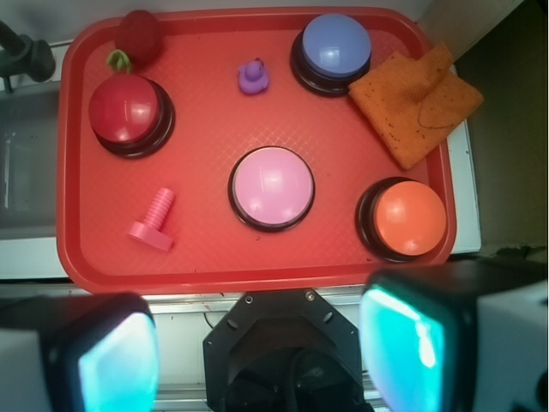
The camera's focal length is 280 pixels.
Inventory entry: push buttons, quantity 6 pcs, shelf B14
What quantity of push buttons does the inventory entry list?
The entry lists 6 pcs of push buttons.
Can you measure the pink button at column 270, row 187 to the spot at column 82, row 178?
19.6 cm
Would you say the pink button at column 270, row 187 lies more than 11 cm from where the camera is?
yes
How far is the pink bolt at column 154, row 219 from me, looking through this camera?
26.5 cm
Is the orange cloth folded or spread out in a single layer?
The orange cloth is folded.
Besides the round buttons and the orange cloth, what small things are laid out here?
Pink bolt, small purple toy, dark red round object with a green end
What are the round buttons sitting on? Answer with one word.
Tray
